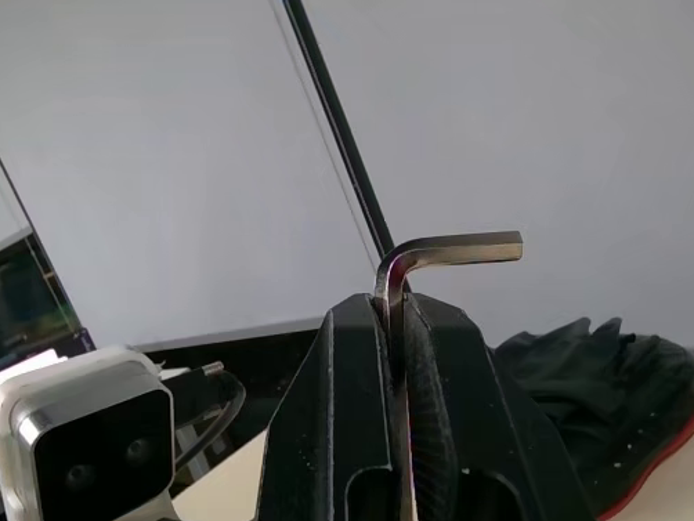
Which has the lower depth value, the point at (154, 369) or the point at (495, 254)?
the point at (495, 254)
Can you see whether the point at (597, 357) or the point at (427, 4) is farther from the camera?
the point at (427, 4)
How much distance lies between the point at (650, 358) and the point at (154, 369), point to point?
46.6 centimeters
